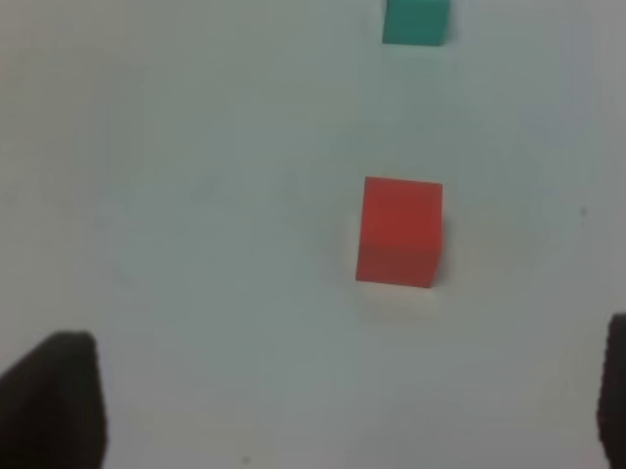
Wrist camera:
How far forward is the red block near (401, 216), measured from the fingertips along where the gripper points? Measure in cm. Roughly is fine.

24 centimetres

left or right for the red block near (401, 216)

right

